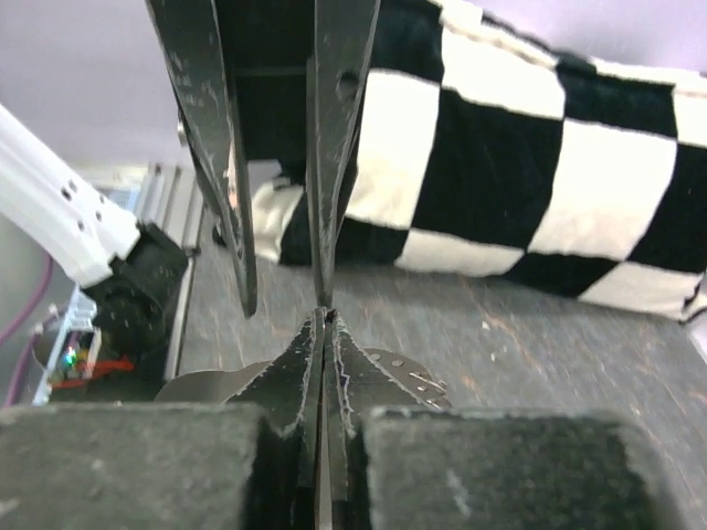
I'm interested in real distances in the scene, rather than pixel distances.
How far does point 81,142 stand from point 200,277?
294mm

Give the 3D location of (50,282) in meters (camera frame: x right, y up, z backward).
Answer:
(-0.353, -0.020, -0.535)

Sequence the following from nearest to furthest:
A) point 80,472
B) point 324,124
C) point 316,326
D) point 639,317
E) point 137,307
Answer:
1. point 80,472
2. point 316,326
3. point 324,124
4. point 137,307
5. point 639,317

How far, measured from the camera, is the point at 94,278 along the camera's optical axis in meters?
0.40

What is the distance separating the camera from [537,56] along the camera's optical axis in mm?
535

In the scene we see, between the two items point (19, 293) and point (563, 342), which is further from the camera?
point (563, 342)

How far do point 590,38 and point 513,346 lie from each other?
0.41m

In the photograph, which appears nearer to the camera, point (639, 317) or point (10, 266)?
point (10, 266)

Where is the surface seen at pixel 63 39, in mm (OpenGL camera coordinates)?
(-359, 279, -569)

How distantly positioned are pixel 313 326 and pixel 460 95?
444mm

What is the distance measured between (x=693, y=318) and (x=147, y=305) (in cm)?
75.1

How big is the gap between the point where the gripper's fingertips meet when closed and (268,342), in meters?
0.41

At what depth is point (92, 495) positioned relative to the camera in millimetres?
29

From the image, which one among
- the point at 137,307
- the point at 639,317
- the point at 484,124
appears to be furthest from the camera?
the point at 639,317

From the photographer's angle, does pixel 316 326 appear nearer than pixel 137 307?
Yes

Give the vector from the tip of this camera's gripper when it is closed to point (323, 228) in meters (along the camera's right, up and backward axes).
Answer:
(-0.002, 0.030, -0.020)

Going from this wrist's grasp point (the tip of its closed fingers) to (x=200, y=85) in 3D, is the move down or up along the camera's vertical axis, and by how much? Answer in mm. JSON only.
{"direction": "up", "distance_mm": 75}

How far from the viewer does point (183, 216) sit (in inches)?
25.71

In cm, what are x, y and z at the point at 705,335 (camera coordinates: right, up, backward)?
(50.9, -10.2, -71.3)

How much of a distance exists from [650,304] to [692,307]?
2.94 inches

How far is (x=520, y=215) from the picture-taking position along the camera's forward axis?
1.820 ft

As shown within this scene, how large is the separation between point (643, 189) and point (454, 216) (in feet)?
0.74

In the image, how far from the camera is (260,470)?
0.04 m

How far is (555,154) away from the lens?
534 mm

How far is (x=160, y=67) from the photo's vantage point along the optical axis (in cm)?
60.7

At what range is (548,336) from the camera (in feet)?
2.13

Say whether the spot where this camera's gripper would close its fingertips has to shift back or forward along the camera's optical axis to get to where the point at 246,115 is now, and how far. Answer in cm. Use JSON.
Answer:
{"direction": "forward", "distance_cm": 3.8}
